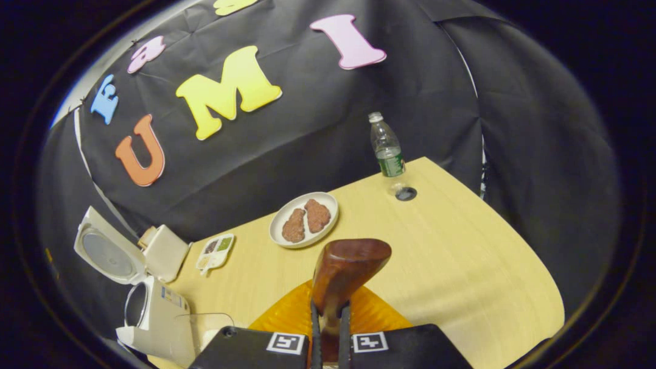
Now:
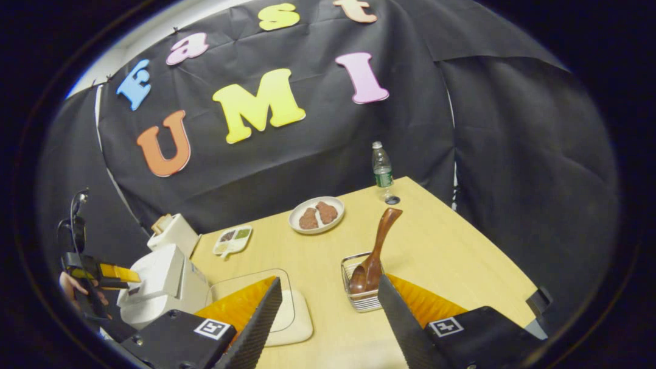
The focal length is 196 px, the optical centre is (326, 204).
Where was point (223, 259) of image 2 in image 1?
[205, 275]
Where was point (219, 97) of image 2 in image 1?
[182, 92]
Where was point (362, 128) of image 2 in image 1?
[358, 99]
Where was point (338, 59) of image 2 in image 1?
[313, 25]
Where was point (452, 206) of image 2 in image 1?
[480, 189]
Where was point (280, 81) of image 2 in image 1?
[246, 60]
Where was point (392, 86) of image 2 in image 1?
[390, 47]
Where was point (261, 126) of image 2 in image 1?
[231, 115]
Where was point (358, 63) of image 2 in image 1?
[339, 25]
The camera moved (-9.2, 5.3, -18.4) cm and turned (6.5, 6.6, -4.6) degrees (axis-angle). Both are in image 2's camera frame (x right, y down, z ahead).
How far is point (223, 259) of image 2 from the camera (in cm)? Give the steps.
In image 1: (205, 275)
Lens distortion: too large to triangulate
Depth by eye ~ 60.2 cm
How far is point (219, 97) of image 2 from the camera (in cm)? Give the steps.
In image 1: (182, 92)
Lens distortion: too large to triangulate
Depth by eye ~ 65.6 cm
